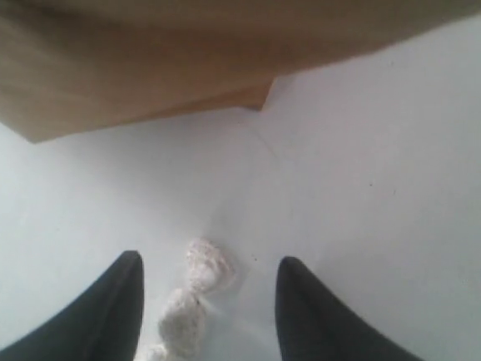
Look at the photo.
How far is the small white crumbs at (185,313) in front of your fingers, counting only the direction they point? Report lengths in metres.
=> 0.012m
